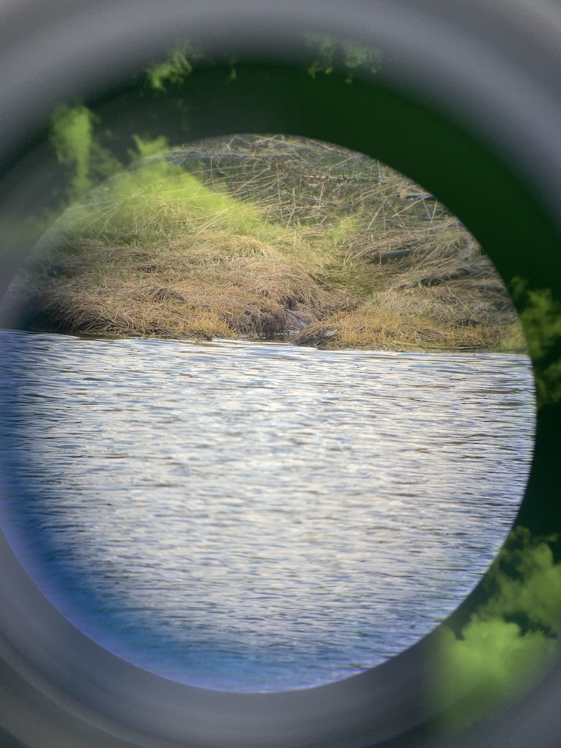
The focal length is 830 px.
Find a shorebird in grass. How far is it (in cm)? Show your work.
Position in the image: (315, 334)
Edges: (289, 341), (338, 328)
Apparent span = √((338 − 289)² + (341 − 328)²) = 51 px
Physical span ≈ 27.0 cm
Distance = focal length × physical span / apparent span = 830 × 27.0 / 51 = 439.4 cm
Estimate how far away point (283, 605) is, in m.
3.991
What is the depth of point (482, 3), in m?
2.865
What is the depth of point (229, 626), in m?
3.893
